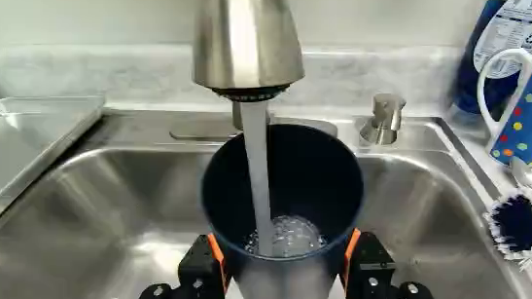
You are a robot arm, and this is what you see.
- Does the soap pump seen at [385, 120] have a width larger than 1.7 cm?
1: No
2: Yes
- 2: Yes
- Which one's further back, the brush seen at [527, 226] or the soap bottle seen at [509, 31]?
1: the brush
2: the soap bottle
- 2: the soap bottle
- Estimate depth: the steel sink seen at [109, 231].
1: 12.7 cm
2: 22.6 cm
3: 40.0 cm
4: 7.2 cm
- 3: 40.0 cm
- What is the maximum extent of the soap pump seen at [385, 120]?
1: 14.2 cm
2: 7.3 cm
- 2: 7.3 cm
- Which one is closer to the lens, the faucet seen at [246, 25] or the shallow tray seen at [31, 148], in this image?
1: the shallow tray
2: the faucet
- 2: the faucet
